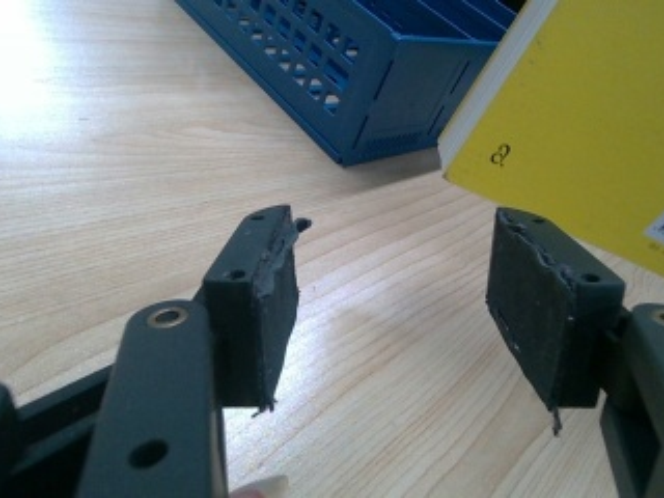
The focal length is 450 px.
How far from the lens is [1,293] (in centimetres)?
17.0

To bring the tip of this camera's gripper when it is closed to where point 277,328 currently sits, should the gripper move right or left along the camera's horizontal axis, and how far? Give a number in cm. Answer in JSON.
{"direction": "left", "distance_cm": 2.3}

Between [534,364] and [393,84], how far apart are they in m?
0.213

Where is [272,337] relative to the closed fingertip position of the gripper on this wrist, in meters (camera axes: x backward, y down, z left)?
(0.020, 0.021, 0.024)

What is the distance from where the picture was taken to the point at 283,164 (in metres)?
0.279

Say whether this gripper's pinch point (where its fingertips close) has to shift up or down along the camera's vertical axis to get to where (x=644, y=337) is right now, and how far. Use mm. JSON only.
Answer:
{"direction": "down", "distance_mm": 18}

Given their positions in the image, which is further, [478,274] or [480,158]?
[478,274]

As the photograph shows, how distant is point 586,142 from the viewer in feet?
0.549

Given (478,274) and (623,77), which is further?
(478,274)

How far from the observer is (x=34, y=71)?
0.262 m

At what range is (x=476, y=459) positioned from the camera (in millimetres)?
182

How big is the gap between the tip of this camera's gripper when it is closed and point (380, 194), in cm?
18.7

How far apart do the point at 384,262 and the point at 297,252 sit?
4.9cm

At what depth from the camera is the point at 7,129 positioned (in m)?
0.226

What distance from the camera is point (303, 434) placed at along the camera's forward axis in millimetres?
168

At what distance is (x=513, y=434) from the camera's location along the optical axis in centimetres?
19.6

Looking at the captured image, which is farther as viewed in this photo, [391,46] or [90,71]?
[90,71]

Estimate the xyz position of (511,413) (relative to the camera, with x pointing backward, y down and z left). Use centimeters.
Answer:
(-20.4, 7.7, -8.4)

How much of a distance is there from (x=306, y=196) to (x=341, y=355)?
0.344 ft

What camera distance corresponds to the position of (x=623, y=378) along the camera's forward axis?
0.070m

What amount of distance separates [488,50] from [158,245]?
247 mm

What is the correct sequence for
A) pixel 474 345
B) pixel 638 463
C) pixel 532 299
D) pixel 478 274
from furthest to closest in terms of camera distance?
pixel 478 274 > pixel 474 345 > pixel 532 299 > pixel 638 463

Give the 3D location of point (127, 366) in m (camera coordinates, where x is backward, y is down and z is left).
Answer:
(-0.066, 0.017, 0.029)

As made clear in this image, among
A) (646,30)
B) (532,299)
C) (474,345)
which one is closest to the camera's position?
(532,299)

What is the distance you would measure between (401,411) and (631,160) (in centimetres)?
13.8

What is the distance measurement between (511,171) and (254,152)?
0.158 m

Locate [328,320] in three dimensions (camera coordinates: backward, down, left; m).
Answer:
(-0.208, 0.033, 0.001)
